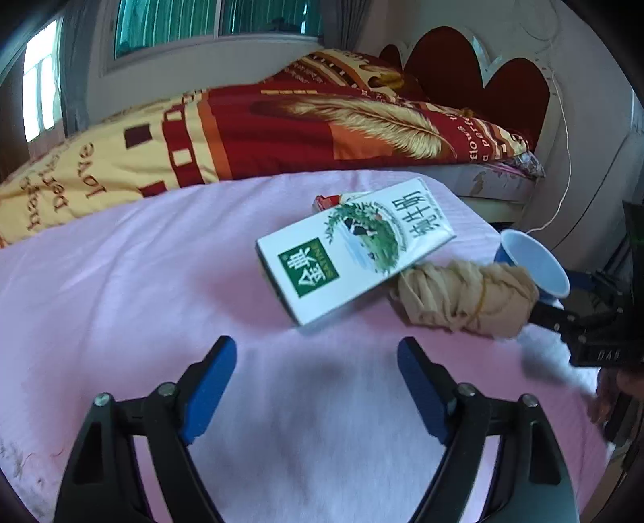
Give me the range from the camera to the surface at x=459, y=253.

22.3 centimetres or so.

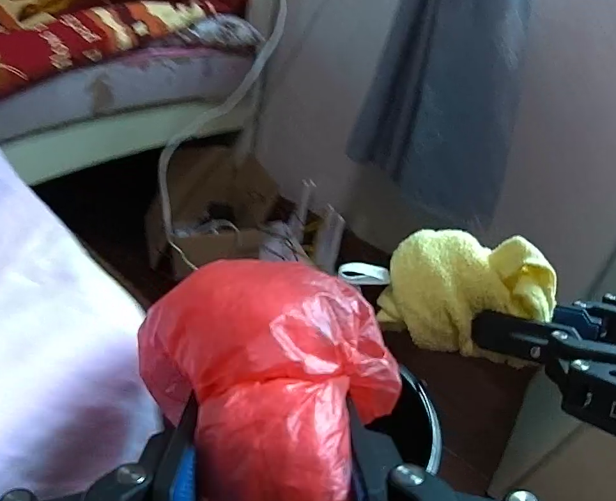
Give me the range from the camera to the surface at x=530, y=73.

61.5 centimetres or so.

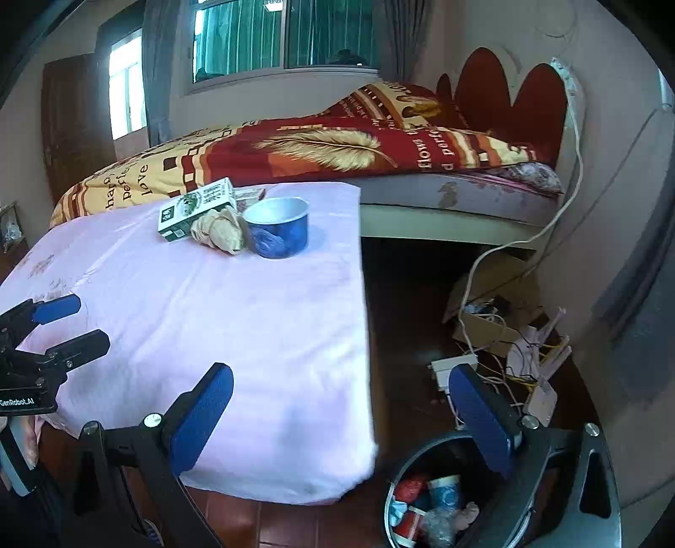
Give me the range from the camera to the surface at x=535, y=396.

52.0 centimetres or so.

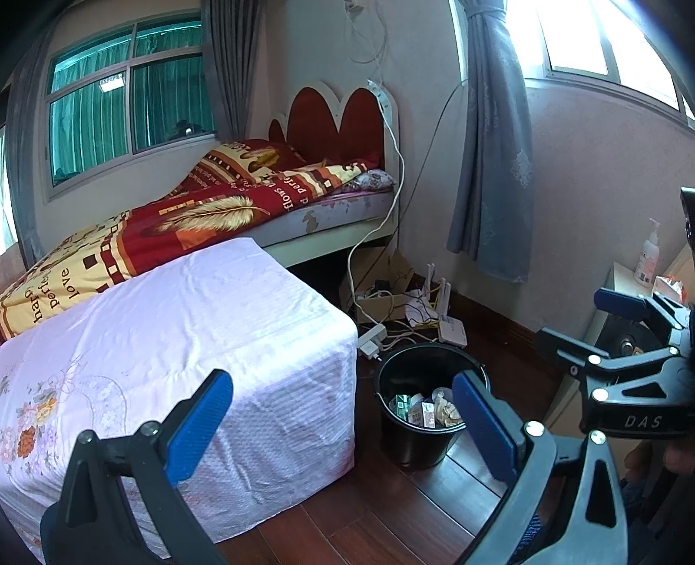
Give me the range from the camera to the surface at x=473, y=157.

64.3 centimetres or so.

